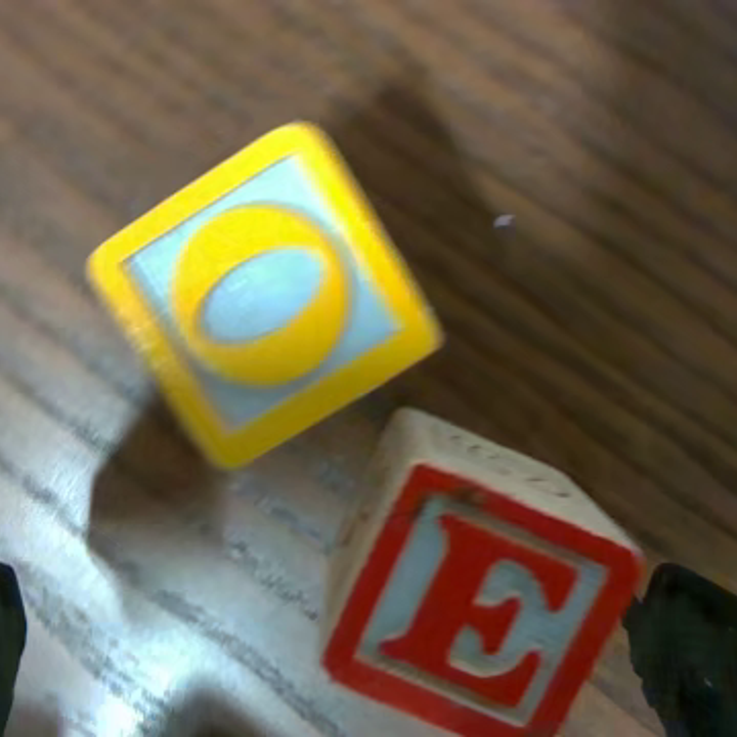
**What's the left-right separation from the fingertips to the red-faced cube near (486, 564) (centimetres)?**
Maybe 1.9 centimetres to the right.

